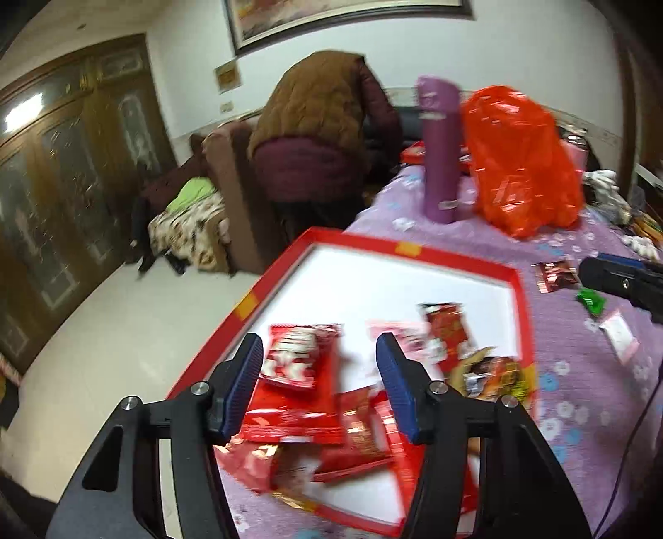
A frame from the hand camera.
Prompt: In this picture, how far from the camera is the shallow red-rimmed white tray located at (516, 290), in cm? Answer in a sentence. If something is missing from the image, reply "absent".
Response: The range from the camera to the shallow red-rimmed white tray located at (516, 290) is 21 centimeters.

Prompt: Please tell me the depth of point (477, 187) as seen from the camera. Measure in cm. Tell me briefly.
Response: The image puts point (477, 187) at a depth of 34 centimeters.

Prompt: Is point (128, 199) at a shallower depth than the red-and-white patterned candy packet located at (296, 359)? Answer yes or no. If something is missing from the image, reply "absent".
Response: no

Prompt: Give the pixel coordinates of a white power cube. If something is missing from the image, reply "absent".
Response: absent

